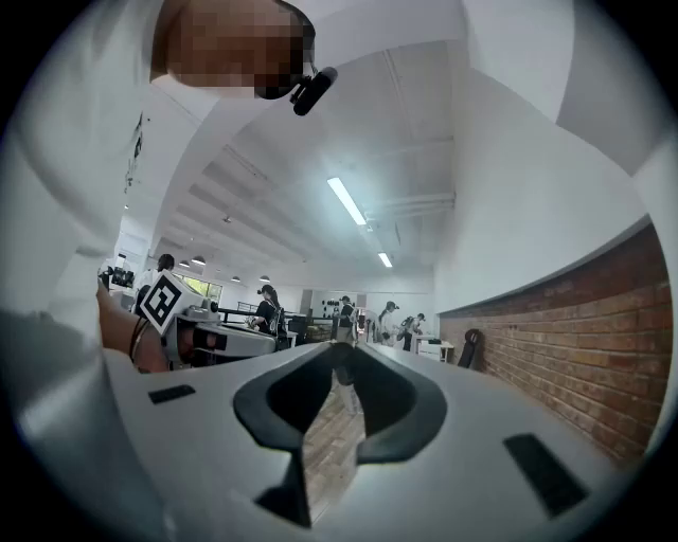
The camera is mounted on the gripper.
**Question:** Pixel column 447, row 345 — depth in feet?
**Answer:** Approx. 8.5 ft.

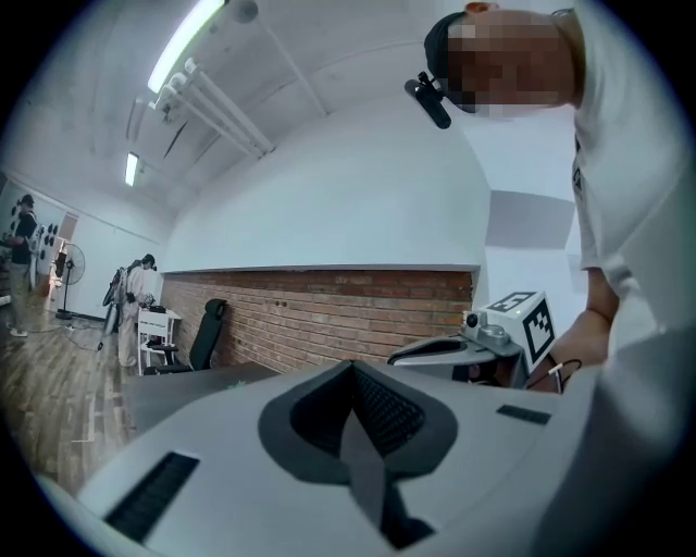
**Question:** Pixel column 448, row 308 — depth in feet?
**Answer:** Approx. 2.3 ft.

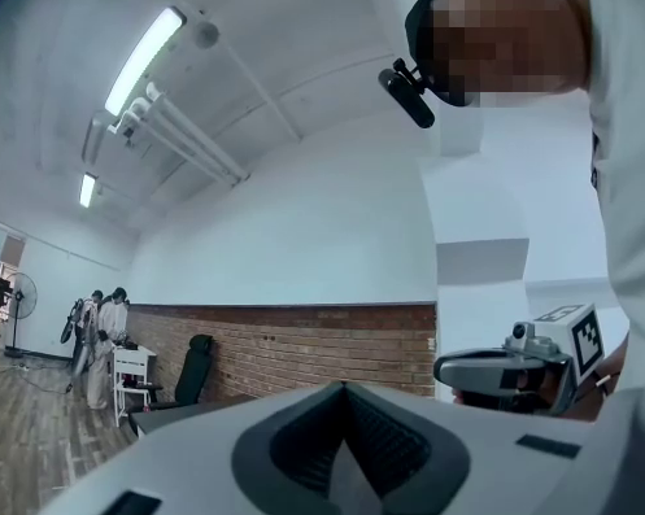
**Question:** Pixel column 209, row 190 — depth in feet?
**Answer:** Approx. 8.0 ft.

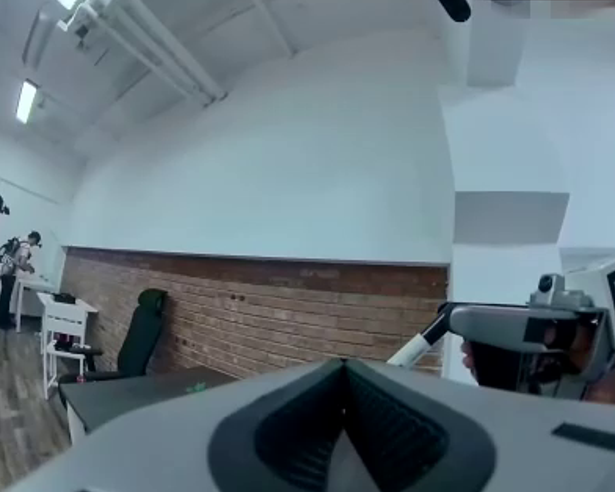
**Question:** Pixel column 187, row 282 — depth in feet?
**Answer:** Approx. 5.2 ft.

